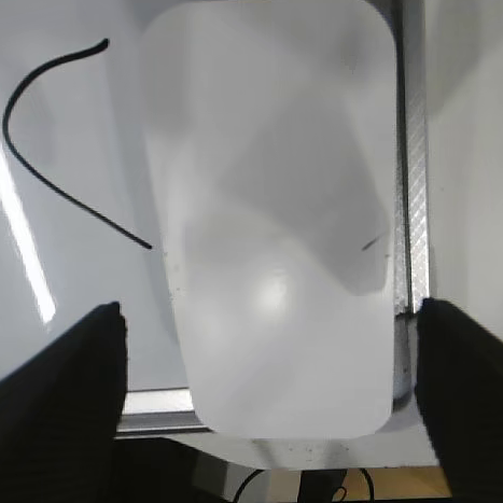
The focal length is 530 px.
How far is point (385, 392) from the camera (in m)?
0.155
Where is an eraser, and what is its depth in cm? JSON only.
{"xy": [271, 201], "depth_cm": 12.9}
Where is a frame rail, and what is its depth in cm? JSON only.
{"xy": [414, 201], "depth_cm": 16.0}
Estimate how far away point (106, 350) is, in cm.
10.6
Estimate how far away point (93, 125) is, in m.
0.159
